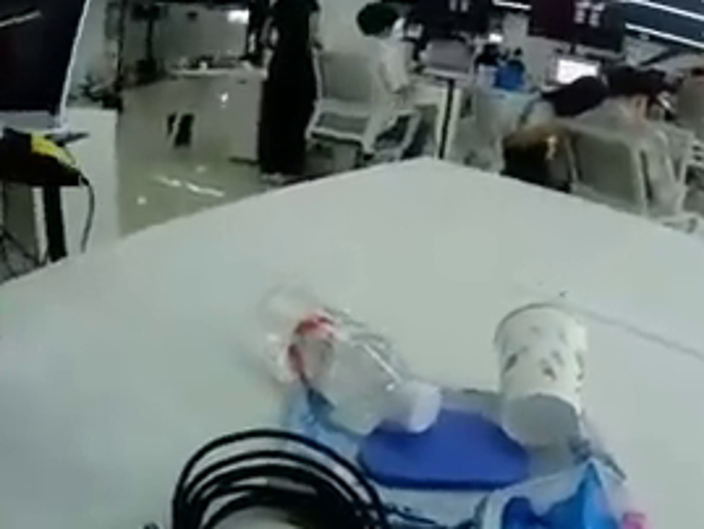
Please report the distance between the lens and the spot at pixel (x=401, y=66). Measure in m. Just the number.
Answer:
3.027
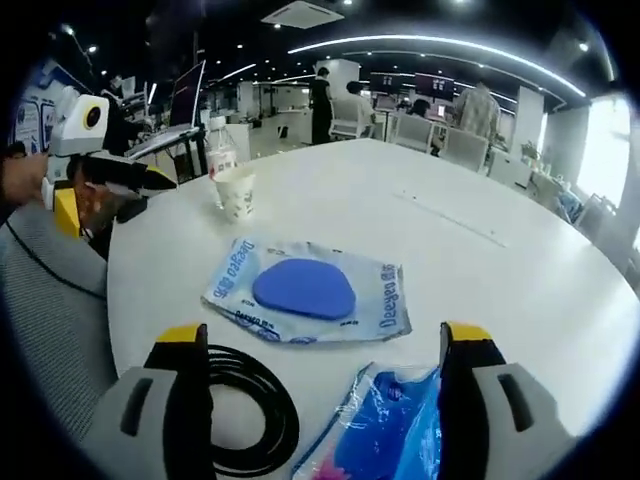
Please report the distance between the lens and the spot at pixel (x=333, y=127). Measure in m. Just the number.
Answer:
2.816
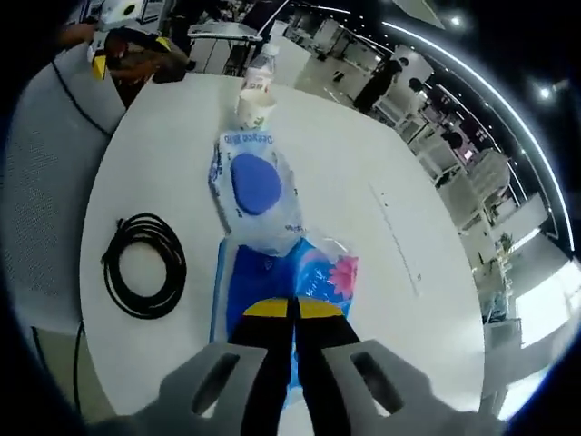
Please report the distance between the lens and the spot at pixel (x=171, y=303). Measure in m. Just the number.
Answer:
0.157
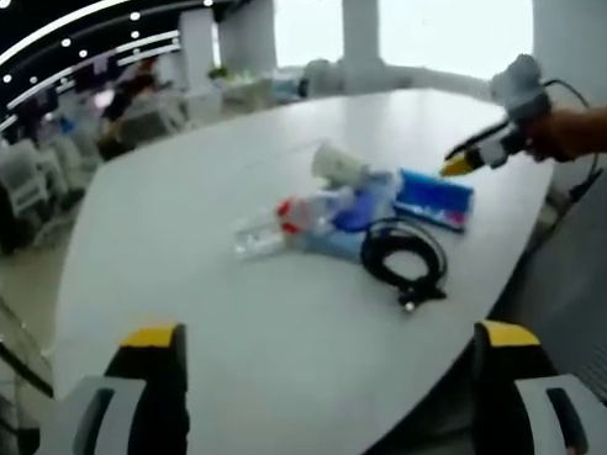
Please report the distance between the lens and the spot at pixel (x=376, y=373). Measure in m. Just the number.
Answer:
0.204
